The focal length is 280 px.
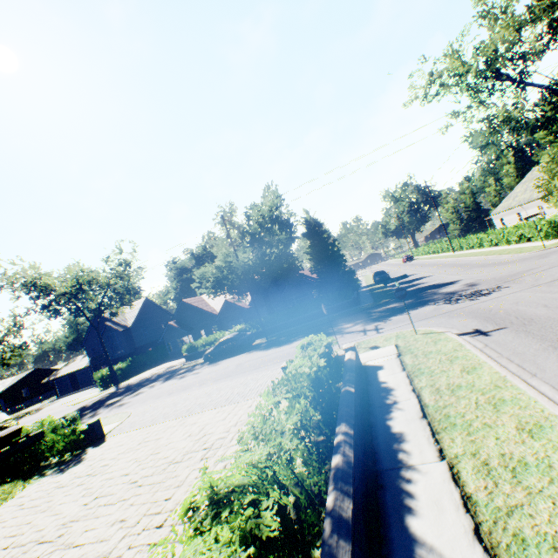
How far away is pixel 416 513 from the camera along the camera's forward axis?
3.92 metres

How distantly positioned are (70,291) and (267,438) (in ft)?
129

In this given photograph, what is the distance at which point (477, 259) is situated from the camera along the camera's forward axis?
2719cm

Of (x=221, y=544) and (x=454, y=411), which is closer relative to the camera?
(x=221, y=544)

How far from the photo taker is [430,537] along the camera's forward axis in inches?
139

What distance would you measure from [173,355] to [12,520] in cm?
3412

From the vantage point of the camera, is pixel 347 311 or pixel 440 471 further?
pixel 347 311

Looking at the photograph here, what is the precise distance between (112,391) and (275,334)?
61.1 feet

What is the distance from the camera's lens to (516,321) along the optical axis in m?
9.34

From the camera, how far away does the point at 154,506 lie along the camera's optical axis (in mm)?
6543

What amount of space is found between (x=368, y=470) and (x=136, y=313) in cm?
4895

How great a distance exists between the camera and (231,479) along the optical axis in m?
3.32

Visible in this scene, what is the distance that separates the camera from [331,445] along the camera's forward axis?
6.00 m

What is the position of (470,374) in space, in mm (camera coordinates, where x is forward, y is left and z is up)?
(6938, -4759, -2374)

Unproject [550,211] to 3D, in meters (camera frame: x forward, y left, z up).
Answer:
(34.28, -33.37, 8.30)

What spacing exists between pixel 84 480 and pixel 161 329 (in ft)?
145

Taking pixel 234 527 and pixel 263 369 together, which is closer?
pixel 234 527

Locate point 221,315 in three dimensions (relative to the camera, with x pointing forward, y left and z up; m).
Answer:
(39.09, 8.12, -5.07)

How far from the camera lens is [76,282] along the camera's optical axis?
1487 inches

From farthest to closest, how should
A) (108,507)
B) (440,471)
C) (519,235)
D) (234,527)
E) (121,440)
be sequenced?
(519,235) → (121,440) → (108,507) → (440,471) → (234,527)

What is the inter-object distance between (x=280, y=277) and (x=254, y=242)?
4307 mm

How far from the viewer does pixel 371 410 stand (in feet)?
23.0

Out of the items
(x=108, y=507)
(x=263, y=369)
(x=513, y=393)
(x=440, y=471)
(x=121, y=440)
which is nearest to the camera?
(x=440, y=471)
